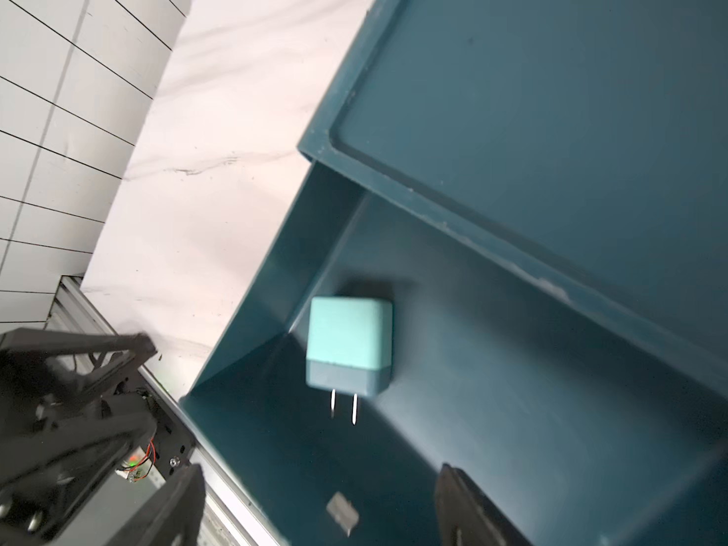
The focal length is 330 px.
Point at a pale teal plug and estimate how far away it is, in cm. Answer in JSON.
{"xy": [348, 347], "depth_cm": 16.8}
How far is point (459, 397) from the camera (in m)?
0.167
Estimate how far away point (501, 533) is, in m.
0.068
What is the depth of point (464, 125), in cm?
11.1
